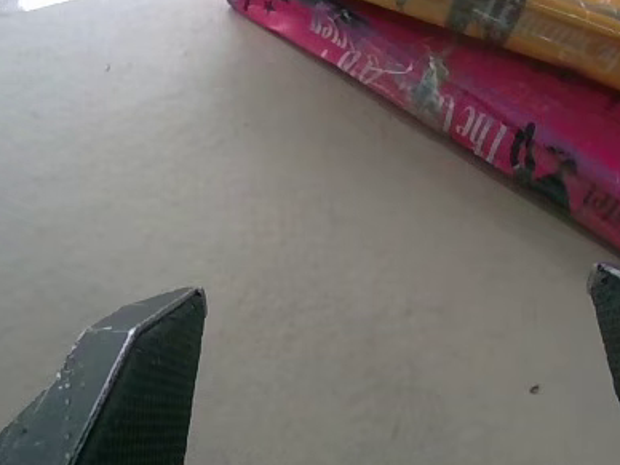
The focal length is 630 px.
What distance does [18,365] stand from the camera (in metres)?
0.148

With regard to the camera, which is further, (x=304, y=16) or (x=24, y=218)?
(x=304, y=16)

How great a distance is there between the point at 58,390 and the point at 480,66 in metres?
0.180

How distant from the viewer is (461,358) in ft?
0.558

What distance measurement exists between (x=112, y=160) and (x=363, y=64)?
94 mm

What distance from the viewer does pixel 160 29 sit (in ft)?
0.803

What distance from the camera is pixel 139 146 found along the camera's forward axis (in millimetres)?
205

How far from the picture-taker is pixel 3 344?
0.151 m

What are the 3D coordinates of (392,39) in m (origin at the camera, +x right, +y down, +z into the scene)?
(0.029, -0.066, 0.220)

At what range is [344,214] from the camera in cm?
20.1

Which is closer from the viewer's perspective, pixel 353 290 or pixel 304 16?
pixel 353 290

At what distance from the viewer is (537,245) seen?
20.7cm

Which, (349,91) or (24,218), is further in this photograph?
(349,91)

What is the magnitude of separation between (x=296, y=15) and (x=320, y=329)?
126 millimetres

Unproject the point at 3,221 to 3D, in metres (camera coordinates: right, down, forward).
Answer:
(-0.082, -0.003, 0.173)

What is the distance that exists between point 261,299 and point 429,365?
0.049 m

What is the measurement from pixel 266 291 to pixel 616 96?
0.128m

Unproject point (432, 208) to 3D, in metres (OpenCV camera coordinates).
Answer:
(0.041, -0.008, 0.209)

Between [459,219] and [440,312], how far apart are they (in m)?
0.041

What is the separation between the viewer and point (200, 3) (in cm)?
25.8

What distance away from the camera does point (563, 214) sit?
0.217 meters
